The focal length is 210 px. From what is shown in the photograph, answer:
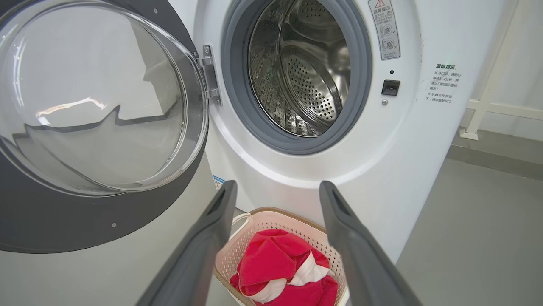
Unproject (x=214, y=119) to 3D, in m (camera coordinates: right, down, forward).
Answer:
(-0.148, -0.089, 0.561)

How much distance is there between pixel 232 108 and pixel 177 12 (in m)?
0.237

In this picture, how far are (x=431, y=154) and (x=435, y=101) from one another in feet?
0.250

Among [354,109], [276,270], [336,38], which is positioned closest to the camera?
[354,109]

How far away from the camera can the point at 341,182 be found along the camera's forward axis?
0.414 m

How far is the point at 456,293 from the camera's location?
45.4 centimetres

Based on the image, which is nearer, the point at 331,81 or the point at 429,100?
the point at 429,100

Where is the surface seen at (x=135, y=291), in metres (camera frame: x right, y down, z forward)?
(-0.336, 0.346, 0.513)

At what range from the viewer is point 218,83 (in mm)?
509

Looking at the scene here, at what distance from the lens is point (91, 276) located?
55.9 centimetres

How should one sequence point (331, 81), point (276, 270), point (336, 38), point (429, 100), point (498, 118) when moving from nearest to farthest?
point (429, 100)
point (276, 270)
point (336, 38)
point (331, 81)
point (498, 118)

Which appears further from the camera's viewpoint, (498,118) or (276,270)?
(498,118)

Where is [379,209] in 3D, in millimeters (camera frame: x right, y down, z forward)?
(206, 105, 387)

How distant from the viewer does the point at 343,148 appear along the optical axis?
397mm

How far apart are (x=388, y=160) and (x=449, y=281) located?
0.404 meters

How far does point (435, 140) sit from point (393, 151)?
56mm

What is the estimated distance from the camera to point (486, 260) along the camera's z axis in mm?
512

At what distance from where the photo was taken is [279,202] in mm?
562

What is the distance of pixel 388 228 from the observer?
1.292 feet

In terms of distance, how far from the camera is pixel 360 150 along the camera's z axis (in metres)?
0.377

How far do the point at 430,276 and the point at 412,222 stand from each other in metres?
0.263

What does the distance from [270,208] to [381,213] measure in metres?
0.266

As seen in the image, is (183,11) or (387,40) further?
(183,11)
